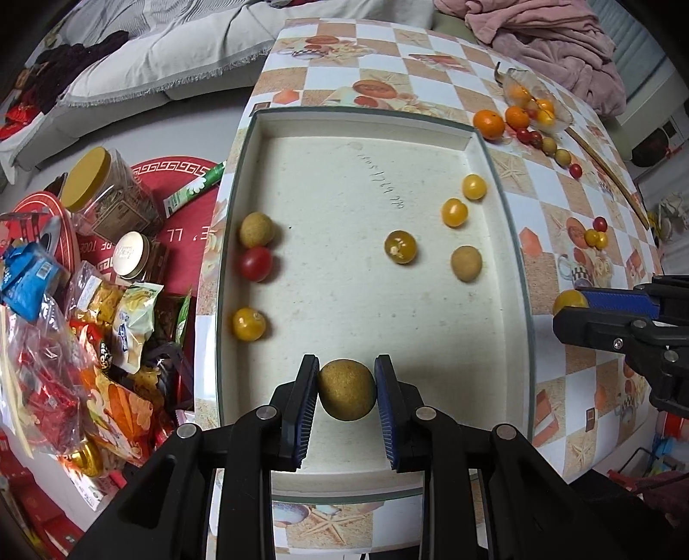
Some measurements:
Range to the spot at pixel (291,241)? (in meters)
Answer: 0.190 meters.
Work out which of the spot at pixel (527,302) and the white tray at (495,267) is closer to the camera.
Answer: The spot at pixel (527,302).
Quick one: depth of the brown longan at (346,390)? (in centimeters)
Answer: 10.3 centimeters.
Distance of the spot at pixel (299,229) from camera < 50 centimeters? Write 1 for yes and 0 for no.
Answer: 1
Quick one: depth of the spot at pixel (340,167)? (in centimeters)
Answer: 20.9 centimeters.
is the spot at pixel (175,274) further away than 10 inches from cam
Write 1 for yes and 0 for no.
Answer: 1
